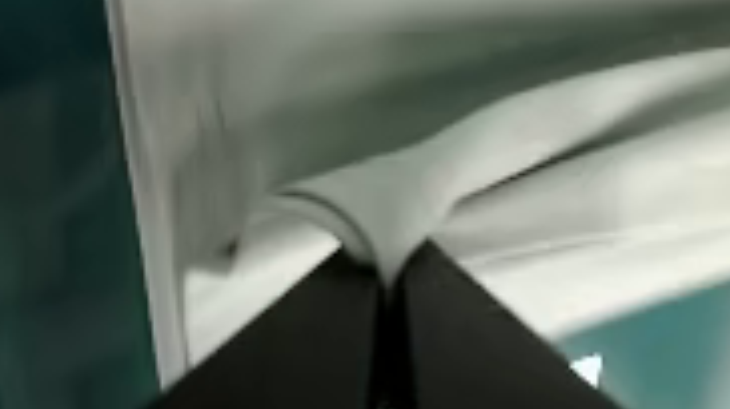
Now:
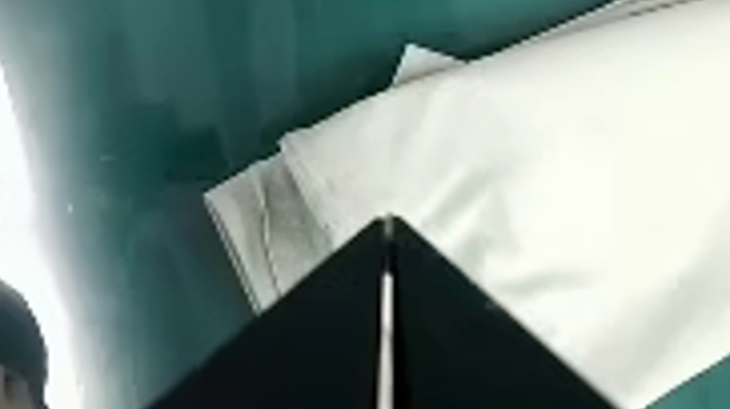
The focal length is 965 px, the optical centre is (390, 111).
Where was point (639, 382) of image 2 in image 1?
out of view
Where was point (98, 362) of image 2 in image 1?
out of view
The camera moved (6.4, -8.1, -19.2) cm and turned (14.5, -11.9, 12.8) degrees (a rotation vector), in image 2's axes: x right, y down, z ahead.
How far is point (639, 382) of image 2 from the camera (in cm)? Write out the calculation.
Same point in image 1: out of view, so can't triangulate
Depth by eye ~ 46.8 cm
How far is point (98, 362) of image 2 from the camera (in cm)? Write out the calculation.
Same point in image 1: out of view, so can't triangulate
Depth by eye ~ 41.3 cm
